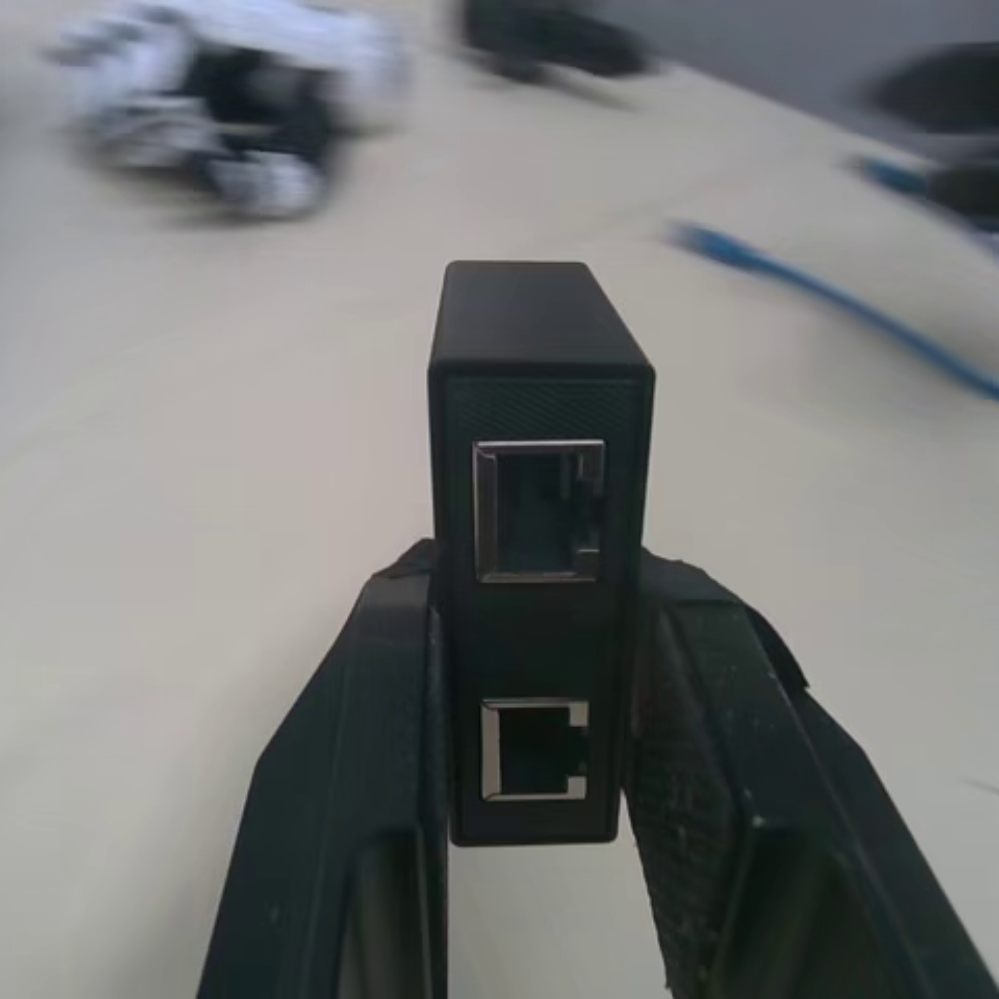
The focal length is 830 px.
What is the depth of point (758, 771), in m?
0.06
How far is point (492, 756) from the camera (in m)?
0.09
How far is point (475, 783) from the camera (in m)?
0.09
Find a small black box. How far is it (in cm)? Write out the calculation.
Pixel: (540, 383)
Opposite edges: (440, 553), (639, 553)
Size in the image = 639 - 440 = 199 px
True size ≈ 1.9 cm
Depth = focal length · true size / size in the image = 830 · 1.9 / 199 = 7.9 cm
